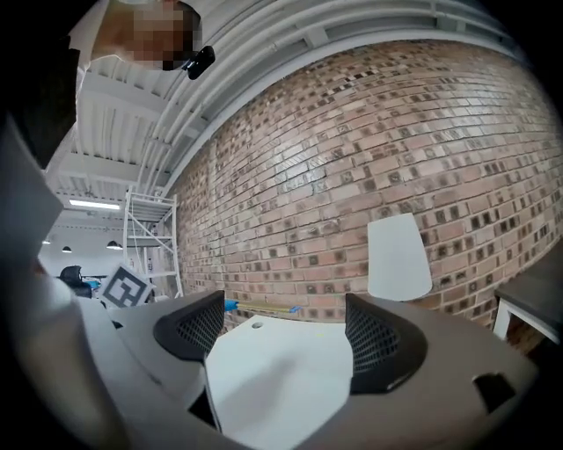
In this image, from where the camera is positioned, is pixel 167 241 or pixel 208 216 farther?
pixel 167 241

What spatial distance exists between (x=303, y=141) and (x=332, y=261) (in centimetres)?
60.0

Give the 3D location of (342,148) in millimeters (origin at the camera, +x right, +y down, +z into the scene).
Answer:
(265, -347, 509)

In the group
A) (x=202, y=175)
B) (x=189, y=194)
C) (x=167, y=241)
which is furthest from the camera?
(x=167, y=241)

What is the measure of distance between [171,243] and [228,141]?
1.55 meters

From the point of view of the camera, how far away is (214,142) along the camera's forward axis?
43.44 inches

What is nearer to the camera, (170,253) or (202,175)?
(202,175)

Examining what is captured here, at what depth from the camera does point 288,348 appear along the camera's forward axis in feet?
1.25

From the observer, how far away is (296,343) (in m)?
0.40

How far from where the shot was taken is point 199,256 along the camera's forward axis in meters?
1.07

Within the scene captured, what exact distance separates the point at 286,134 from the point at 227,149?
0.57 meters

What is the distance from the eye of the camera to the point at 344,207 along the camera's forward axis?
499 mm

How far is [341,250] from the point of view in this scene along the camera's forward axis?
1.621 ft

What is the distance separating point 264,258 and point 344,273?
398mm

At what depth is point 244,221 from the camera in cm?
77.8

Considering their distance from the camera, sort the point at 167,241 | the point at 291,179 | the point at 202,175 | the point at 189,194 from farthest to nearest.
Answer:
1. the point at 167,241
2. the point at 189,194
3. the point at 202,175
4. the point at 291,179

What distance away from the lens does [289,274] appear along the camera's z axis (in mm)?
604

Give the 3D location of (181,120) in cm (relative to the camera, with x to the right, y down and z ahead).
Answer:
(-122.2, -128.2, 111.8)

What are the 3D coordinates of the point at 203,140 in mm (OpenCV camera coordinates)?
(-925, -1013, 1261)

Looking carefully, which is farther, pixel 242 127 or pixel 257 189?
pixel 242 127

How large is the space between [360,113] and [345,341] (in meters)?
0.96

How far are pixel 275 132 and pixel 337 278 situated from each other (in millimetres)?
852

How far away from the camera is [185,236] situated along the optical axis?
1270mm
